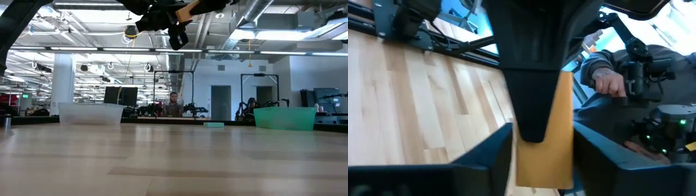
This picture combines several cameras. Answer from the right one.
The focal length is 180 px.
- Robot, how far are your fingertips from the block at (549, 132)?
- The separation between the fingertips and the block at (549, 132) measures 18 mm.
